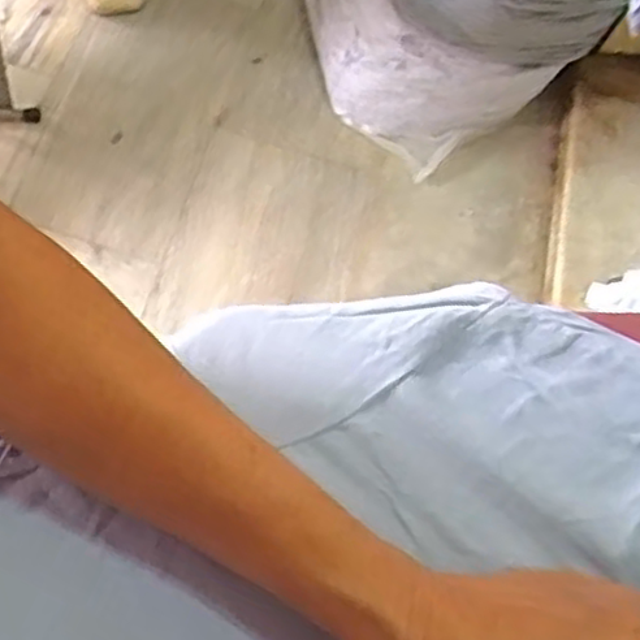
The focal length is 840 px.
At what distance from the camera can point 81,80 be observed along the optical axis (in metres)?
1.416

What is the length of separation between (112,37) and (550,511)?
4.422ft

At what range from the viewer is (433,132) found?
148.8cm

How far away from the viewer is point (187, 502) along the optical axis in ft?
1.016

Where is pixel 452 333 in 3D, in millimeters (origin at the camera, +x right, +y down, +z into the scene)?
(60, 5, 412)

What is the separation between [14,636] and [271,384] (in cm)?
14.6

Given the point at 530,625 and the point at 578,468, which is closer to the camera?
the point at 530,625

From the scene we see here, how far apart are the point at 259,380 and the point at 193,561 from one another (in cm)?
8.5

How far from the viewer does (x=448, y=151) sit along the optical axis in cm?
154.0

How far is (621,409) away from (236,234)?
3.360 ft

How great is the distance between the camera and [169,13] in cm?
152.8

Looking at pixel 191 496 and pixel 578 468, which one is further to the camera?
pixel 578 468

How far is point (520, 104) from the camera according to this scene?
156.8 centimetres

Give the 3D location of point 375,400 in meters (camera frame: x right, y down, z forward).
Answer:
(0.022, 0.034, 0.385)

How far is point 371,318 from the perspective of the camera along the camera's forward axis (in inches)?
16.07

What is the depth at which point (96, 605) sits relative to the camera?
330 millimetres

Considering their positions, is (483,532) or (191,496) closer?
(191,496)

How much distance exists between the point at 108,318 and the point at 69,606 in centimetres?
11.3

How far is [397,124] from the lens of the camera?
4.830ft

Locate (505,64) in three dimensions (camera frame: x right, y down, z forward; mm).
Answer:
(308, -434, 1445)

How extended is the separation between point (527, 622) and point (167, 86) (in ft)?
4.262
